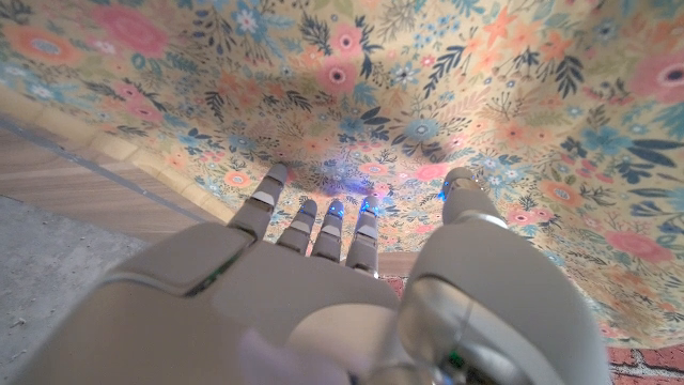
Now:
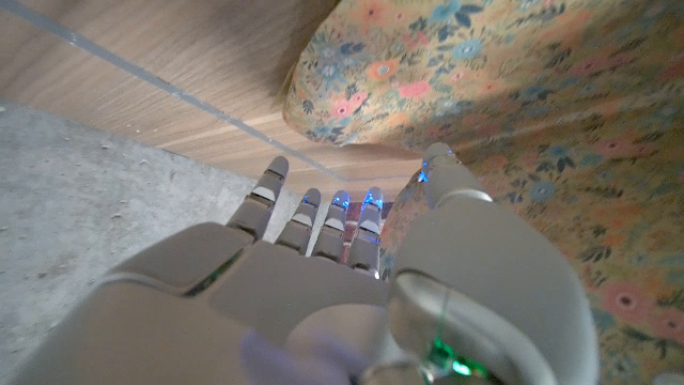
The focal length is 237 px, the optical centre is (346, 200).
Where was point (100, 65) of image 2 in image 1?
out of view
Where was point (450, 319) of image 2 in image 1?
moved
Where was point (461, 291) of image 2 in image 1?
moved
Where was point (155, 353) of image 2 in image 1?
on the gripper
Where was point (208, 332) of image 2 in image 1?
moved
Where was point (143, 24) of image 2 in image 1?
out of view
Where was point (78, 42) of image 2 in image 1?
out of view
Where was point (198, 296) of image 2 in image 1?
on the gripper
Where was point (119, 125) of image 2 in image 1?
out of view
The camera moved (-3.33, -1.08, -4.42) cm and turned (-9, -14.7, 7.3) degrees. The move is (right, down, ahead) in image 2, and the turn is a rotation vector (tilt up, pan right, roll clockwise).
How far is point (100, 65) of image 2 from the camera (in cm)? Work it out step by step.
In image 1: out of view, so can't triangulate
Depth: about 14.0 cm
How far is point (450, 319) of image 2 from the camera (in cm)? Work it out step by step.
In image 1: it moved, so can't triangulate
Depth: about 4.5 cm
